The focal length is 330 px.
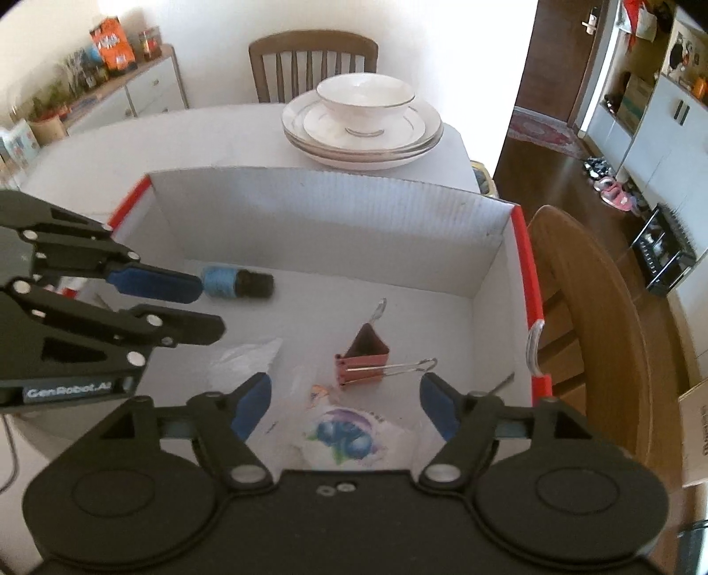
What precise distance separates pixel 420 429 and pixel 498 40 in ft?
3.801

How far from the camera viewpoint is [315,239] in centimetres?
25.3

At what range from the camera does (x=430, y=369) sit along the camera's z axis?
0.241 m

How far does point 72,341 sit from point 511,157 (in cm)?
220.5

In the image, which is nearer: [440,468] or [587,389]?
[440,468]

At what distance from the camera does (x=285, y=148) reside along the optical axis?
0.411m

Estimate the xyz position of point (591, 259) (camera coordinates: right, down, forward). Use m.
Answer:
(0.258, -0.045, 0.275)

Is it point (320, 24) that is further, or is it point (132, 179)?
point (320, 24)

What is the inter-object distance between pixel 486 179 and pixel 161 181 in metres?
1.214

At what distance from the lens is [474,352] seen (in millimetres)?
243

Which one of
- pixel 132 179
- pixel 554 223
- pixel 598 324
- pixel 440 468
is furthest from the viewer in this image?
pixel 132 179

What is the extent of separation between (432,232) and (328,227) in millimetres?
75

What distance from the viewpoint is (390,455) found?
16.5cm

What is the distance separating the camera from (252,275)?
0.262 metres

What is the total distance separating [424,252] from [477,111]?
1.073 metres

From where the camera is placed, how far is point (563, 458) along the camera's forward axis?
52mm

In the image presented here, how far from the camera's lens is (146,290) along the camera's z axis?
155mm

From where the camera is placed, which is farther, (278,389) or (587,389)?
(587,389)

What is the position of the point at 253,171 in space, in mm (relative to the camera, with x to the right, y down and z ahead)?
(-64, -90, 207)

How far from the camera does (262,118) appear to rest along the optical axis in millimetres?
468

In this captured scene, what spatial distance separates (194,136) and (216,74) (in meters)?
0.858

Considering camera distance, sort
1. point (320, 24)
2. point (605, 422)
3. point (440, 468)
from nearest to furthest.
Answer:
point (440, 468), point (605, 422), point (320, 24)

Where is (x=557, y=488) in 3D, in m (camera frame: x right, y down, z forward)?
(0.038, 0.034, 0.043)
